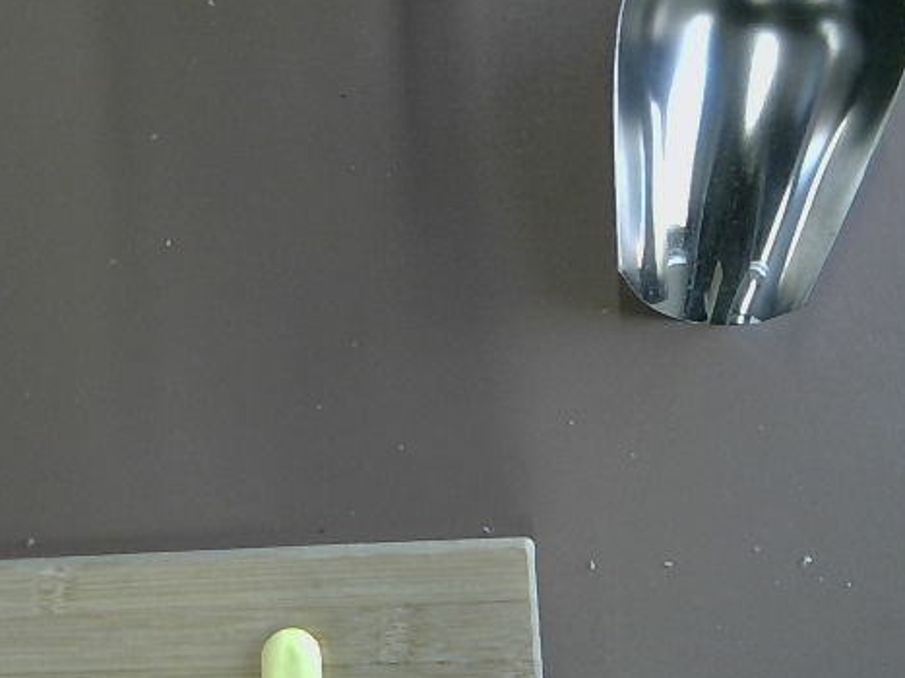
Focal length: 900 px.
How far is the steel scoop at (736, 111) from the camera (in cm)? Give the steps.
True span: about 9.2 cm
Edge pixels: (613, 111), (888, 111)
Span in pixels = 888 - 613 = 275 px
Distance from the camera = focal length * true span / span in pixels = 900 * 9.2 / 275 = 30.1 cm
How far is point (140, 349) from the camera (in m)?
0.359
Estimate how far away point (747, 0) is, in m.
0.310
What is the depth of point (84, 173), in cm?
36.0
